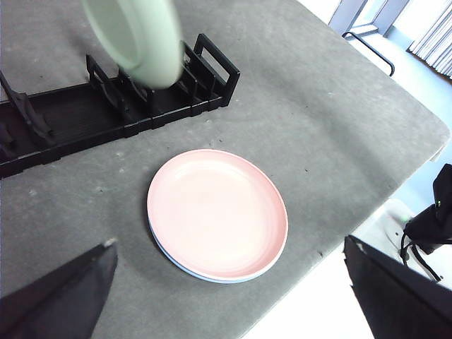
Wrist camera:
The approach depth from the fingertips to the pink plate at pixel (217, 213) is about 30.6 cm.
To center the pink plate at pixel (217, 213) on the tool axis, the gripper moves 2.2 cm to the left and 15.1 cm down.
